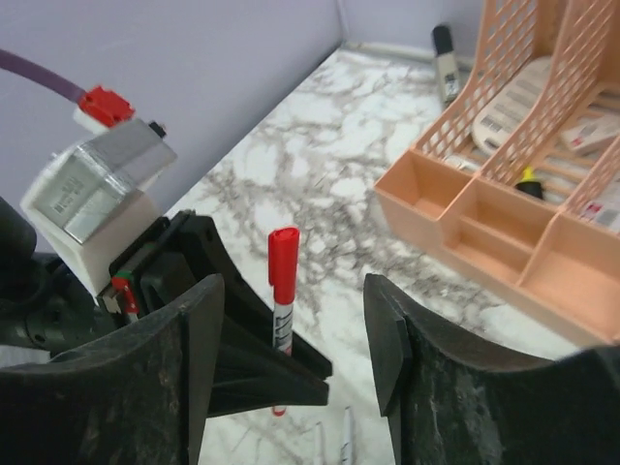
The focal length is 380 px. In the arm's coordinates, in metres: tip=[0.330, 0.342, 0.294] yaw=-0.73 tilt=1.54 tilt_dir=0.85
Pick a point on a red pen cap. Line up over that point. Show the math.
Red pen cap: pixel (283, 246)
Spot straight below the gripper: (408, 421)
Error right in the image ≈ -0.008 m
Error up in the image ≈ 0.022 m
Image right, in the arm's axes = (cos(yaw), sin(yaw)) = (cos(-0.73), sin(-0.73)) = (0.745, -0.667)
Image up, in the arm's axes = (-sin(yaw), cos(yaw)) = (0.667, 0.745)
Move = error right × image right + error up × image up = -0.008 × (0.745, -0.667) + 0.022 × (0.667, 0.745) = (0.009, 0.022) m
New position = tip + move = (0.330, 0.342) + (0.009, 0.022) = (0.339, 0.364) m
Length of the move = √(0.009² + 0.022²) = 0.024 m
Lined up before the move (within 0.02 m)? 0.024 ≥ 0.02, so no
